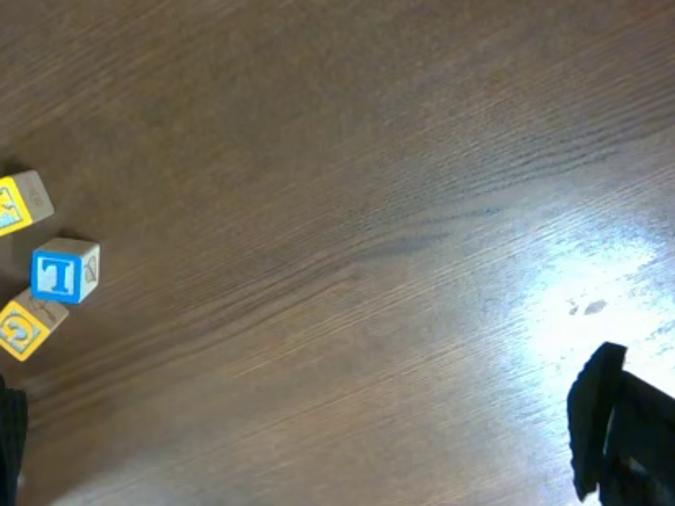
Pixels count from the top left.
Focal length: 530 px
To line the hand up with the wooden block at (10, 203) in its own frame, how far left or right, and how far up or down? left: 15.2cm and down: 5.2cm
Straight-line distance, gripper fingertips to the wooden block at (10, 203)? 26.3cm
